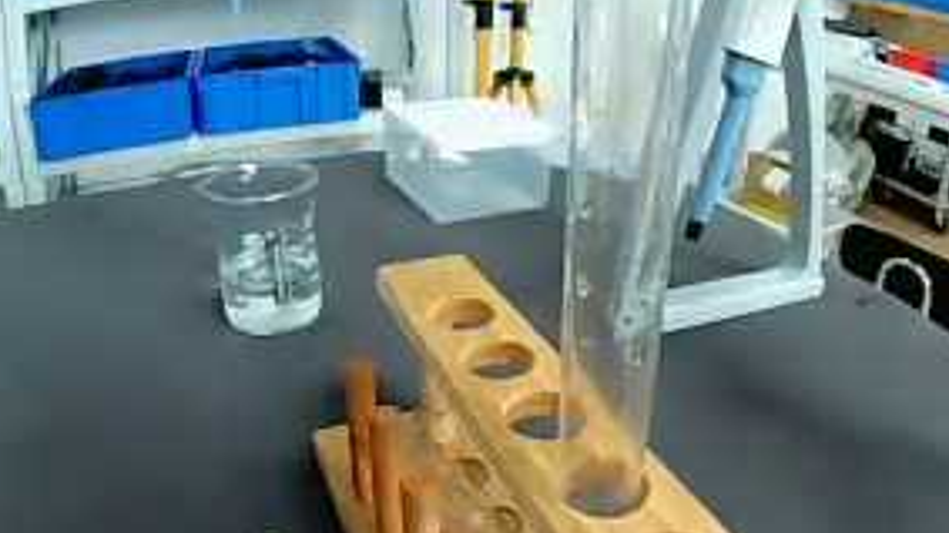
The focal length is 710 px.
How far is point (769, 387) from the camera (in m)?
0.356
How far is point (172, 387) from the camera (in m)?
0.325
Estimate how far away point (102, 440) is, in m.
0.282
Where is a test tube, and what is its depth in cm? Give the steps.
Position in the image: (625, 172)
Endpoints: (563, 208), (677, 213)
Size in pixels = √((677 − 563)² + (213 − 208)²) = 114 px
Physical size ≈ 2.1 cm
Distance = focal length × physical size / size in pixels = 710 × 2.1 / 114 = 13.1 cm
